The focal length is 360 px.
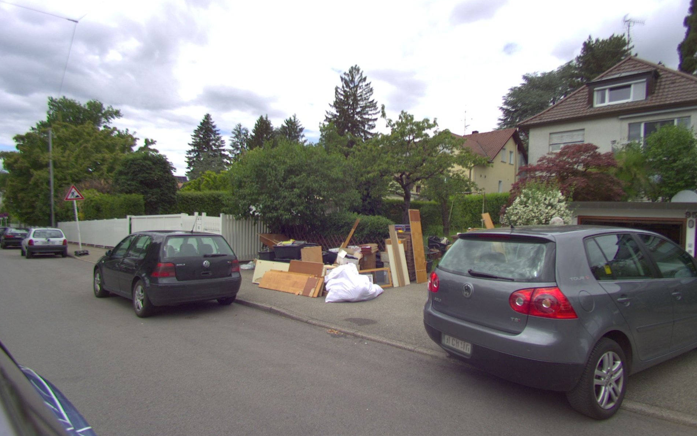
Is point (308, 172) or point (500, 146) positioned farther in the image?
point (500, 146)

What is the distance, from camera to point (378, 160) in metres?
13.1

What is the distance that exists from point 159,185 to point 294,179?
22414 millimetres

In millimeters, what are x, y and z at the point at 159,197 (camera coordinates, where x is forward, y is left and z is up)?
(27904, 14530, 1506)

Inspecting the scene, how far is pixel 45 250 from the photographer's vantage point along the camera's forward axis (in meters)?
17.2

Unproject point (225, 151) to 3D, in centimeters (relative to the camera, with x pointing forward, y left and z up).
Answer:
(7918, 2684, 1418)

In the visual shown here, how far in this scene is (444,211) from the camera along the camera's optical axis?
1824 cm

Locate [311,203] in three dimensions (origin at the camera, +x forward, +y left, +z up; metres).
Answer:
(10.31, 1.06, 0.39)

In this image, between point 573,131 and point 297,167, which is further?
point 573,131

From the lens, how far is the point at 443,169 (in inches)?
511

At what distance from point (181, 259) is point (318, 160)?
18.0 feet

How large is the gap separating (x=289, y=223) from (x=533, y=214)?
6.73m

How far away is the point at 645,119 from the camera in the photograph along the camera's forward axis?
20.7 metres

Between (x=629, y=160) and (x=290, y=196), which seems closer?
(x=290, y=196)

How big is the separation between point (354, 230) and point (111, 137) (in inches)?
1582

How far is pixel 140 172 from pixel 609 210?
2861cm

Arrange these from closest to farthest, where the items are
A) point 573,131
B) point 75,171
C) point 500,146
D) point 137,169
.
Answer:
point 573,131, point 137,169, point 75,171, point 500,146

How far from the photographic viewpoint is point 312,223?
10.6 meters

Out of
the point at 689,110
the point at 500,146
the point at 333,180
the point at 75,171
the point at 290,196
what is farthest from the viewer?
the point at 500,146

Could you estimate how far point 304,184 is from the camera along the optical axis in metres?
10.1

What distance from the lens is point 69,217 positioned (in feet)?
94.7

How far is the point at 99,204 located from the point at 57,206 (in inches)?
437

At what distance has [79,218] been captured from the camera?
2563 cm
